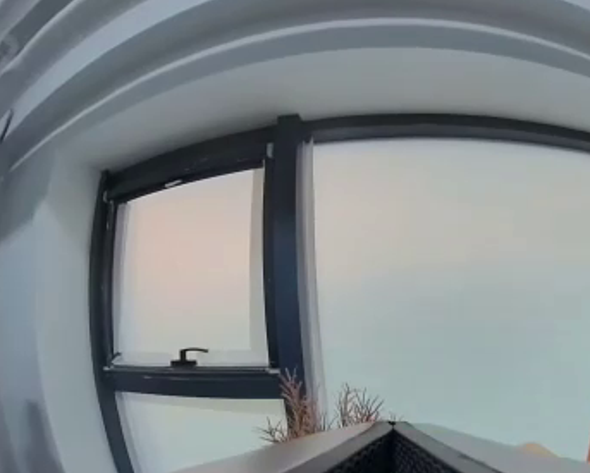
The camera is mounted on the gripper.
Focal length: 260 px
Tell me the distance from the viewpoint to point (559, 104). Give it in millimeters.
600
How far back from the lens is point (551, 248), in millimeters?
640
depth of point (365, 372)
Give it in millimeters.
751
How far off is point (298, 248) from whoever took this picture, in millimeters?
836
